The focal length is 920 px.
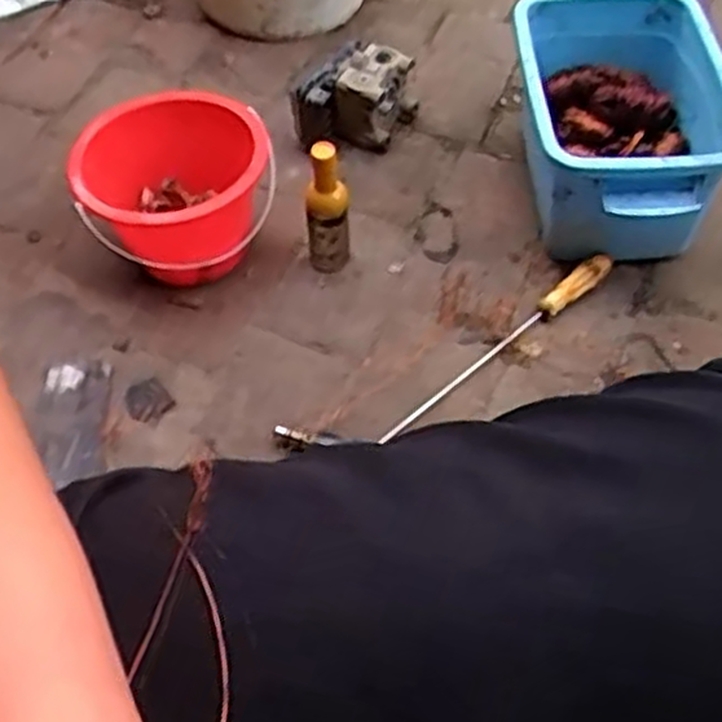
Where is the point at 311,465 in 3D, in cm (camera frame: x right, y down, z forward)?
(-1.9, 3.9, 35.0)

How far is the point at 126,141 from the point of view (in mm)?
953

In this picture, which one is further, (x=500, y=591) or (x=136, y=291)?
(x=136, y=291)

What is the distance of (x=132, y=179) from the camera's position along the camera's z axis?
0.96 m

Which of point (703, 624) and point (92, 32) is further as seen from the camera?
point (92, 32)

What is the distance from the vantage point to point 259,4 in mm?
1197

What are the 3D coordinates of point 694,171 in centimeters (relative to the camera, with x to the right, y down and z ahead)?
(29.5, -16.8, 80.1)

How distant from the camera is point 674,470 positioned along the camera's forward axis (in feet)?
0.90

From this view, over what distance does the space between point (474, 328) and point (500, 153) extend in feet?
0.82

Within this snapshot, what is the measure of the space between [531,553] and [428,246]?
0.72 metres

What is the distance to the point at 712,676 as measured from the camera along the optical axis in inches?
10.78

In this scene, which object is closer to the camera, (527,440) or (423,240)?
(527,440)

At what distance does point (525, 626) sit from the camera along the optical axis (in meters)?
0.28

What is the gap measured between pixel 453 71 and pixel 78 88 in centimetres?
47.5

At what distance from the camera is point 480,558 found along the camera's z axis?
0.930 ft

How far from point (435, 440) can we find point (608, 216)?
57.5cm

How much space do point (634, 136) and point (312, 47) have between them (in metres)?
0.49

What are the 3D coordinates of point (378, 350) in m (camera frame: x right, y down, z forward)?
(0.017, -0.011, 0.914)

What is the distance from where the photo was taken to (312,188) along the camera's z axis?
2.993ft

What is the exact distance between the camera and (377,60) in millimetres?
1063

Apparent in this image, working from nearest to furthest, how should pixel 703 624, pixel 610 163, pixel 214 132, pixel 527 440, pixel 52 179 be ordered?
1. pixel 703 624
2. pixel 527 440
3. pixel 610 163
4. pixel 214 132
5. pixel 52 179

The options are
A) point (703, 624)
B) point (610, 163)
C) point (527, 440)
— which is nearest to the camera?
point (703, 624)

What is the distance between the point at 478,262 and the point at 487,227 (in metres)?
0.08
